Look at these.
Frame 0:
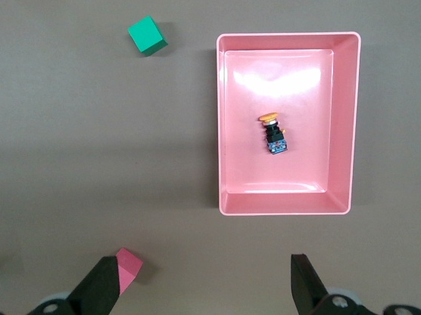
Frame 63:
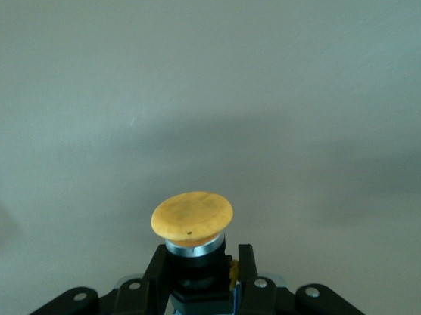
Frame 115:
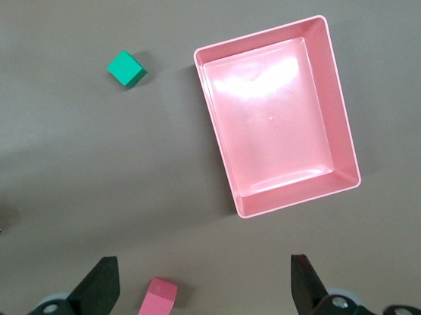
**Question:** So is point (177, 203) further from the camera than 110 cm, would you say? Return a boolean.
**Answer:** false

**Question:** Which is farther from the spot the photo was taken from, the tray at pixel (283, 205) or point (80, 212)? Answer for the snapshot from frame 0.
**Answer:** point (80, 212)

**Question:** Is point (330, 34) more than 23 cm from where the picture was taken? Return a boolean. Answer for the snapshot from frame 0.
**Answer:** true

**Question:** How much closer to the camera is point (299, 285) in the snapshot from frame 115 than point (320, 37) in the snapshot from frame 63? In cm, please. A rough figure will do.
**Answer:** 12 cm

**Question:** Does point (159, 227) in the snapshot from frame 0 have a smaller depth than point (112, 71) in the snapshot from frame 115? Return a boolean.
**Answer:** false

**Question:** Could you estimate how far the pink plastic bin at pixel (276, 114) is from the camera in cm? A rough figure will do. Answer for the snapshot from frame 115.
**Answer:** roughly 62 cm

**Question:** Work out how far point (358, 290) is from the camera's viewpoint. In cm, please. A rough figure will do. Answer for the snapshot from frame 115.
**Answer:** roughly 68 cm

